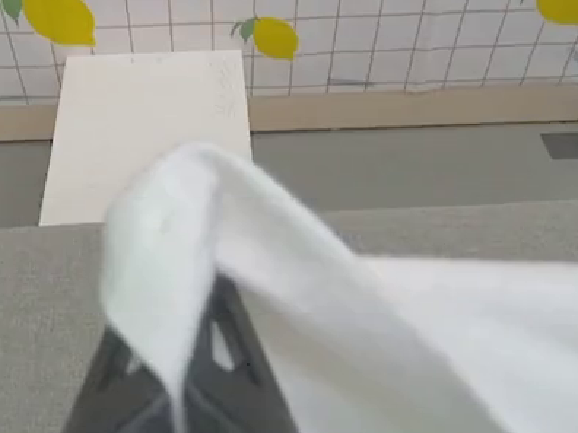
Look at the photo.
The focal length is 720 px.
The depth at the spot at (298,26) is 32 in.
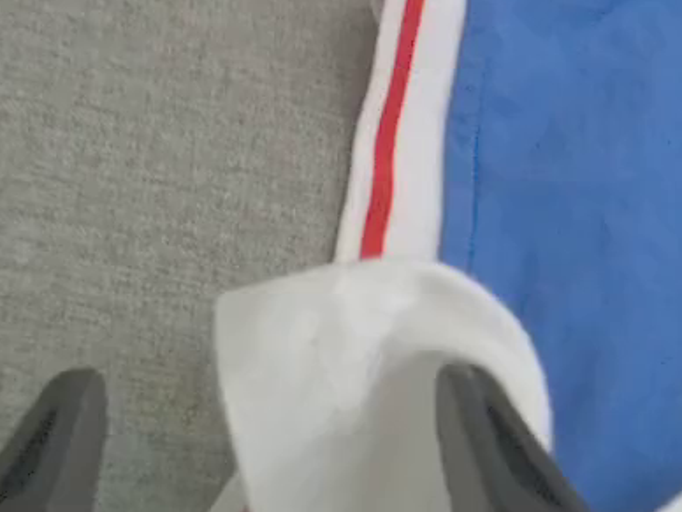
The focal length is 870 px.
The depth at the spot at (72,292) is 5 in.
